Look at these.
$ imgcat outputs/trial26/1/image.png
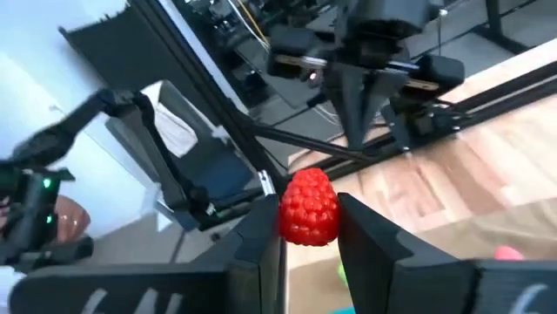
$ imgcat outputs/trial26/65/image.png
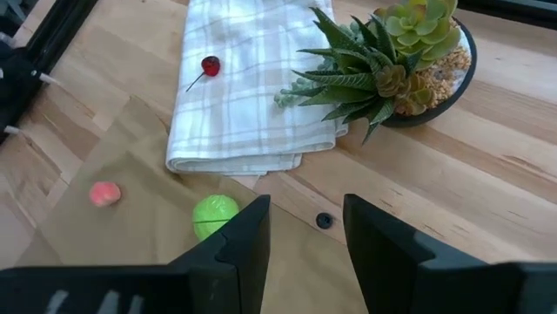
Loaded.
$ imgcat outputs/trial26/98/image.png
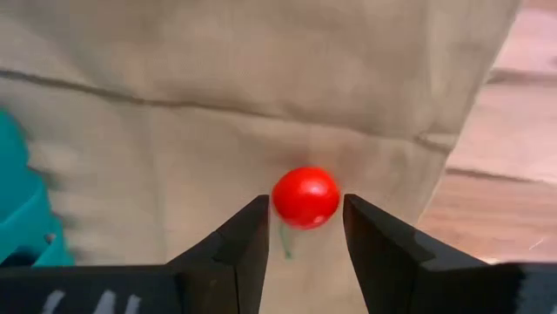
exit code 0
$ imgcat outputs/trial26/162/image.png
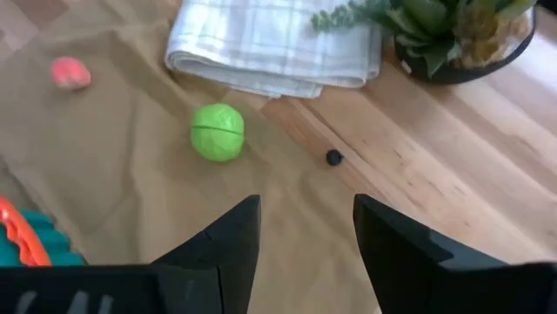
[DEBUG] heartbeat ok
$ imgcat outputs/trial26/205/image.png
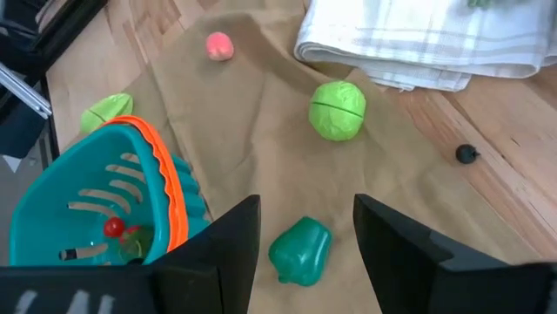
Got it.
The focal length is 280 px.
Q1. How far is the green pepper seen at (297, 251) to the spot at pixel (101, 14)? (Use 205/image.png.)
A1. 56.4 centimeters

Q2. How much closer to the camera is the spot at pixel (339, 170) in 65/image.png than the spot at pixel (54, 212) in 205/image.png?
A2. 5.3 centimeters

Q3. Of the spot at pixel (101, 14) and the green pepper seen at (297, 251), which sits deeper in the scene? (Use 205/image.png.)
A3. The spot at pixel (101, 14)

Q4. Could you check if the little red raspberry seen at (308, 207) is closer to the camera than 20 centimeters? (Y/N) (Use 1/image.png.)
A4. Y

